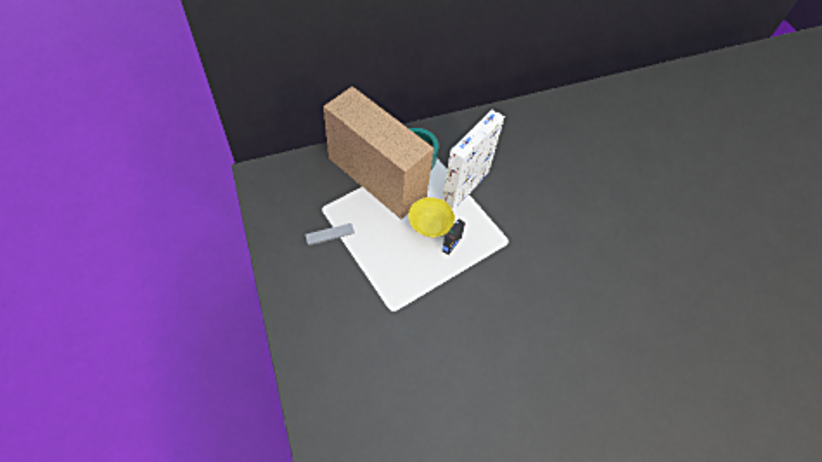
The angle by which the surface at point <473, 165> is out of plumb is 0°.
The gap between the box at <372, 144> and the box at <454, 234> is 10.2cm.
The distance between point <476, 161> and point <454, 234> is 15.5cm.
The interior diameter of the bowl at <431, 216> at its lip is 9.2cm.
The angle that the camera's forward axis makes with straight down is 31°.
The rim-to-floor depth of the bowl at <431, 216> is 3.3cm.
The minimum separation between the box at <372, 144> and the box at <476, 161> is 3.4cm.
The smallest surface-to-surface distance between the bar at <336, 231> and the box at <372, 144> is 8.2cm.
